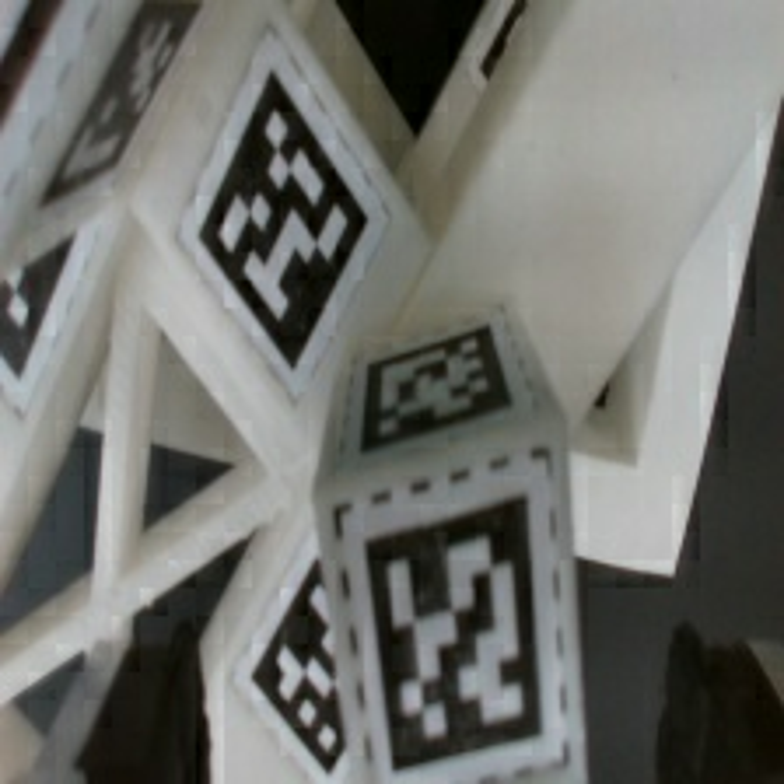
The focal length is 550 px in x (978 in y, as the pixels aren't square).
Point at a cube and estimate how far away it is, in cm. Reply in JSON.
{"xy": [446, 530], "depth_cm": 6.8}
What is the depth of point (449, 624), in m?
0.070
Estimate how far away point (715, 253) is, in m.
0.161
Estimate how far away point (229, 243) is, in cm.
9.2
